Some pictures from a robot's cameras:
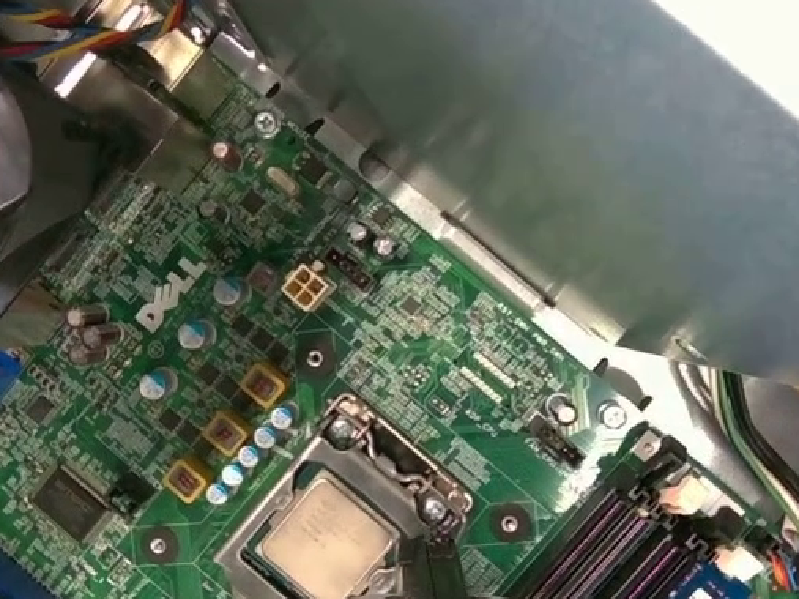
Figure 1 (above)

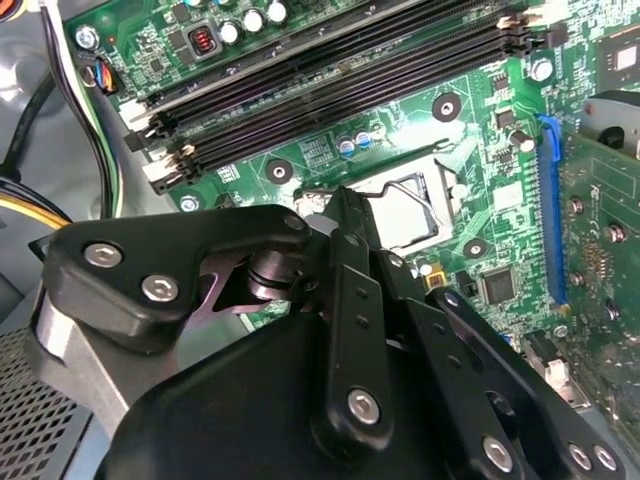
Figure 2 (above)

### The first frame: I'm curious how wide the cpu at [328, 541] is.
approx. 32 millimeters

